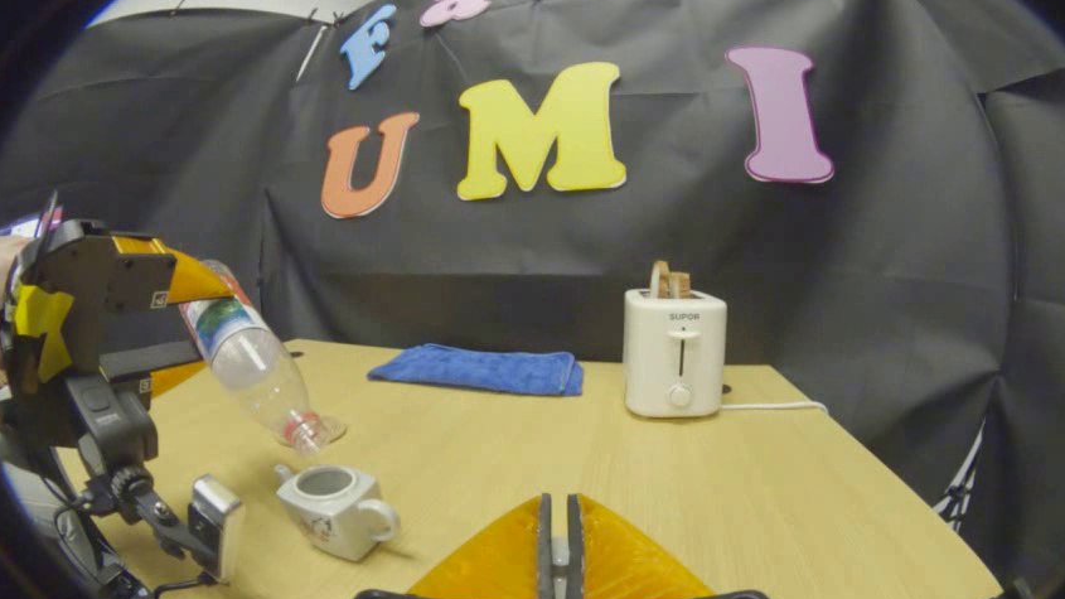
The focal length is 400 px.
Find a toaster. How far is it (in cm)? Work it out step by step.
Position in the image: (673, 352)
Opposite edges: (623, 352), (723, 354)
Apparent span = √((723 - 623)² + (354 - 352)²) = 100 px
Real span ≈ 12.6 cm
Distance from the camera = focal length · real span / apparent span = 400 · 12.6 / 100 = 50.4 cm
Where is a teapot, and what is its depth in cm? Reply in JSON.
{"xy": [335, 510], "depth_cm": 18.6}
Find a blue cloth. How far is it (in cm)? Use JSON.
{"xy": [477, 370], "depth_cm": 64.3}
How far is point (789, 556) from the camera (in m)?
0.20
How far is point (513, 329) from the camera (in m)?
0.79
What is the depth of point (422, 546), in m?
0.23
